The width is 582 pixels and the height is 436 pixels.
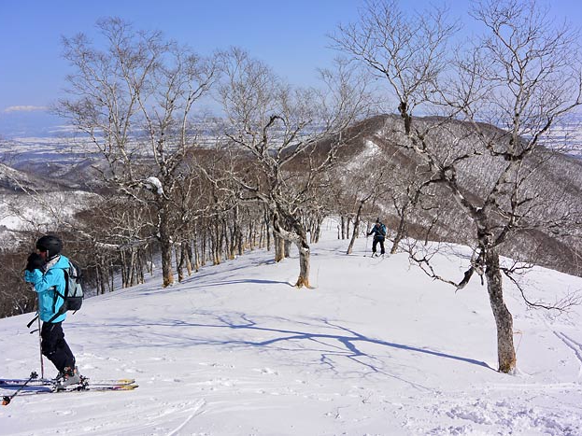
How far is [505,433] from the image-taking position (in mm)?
4884

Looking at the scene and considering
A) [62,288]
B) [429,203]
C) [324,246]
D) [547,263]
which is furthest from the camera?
[429,203]

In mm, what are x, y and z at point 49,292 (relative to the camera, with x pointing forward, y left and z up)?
(5388, 3034, -936)

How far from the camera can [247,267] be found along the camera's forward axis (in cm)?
1912

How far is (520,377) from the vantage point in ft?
27.0

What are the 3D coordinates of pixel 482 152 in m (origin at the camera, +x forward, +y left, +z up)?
(8.38, -3.70, 1.26)

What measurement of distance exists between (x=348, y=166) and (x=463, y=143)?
2125cm

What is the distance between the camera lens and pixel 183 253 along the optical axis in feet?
71.2

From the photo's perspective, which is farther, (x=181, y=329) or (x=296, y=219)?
(x=296, y=219)

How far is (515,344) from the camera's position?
10201 mm

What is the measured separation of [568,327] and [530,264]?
15.9 ft

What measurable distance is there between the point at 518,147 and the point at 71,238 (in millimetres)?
32404

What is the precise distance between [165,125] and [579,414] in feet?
47.0

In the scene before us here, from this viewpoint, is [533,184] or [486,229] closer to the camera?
[486,229]

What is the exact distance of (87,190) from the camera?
74.7 feet

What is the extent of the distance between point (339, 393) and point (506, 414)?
2167 millimetres

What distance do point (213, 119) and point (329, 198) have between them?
14292 mm

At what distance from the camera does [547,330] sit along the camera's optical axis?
1152 cm

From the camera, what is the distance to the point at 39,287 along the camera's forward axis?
17.2 ft

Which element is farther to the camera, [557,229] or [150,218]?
[150,218]

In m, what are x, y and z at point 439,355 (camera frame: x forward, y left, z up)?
(9.06, -3.10, -2.87)

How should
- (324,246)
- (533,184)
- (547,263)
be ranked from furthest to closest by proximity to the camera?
1. (324,246)
2. (533,184)
3. (547,263)

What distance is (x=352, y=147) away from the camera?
2576 centimetres
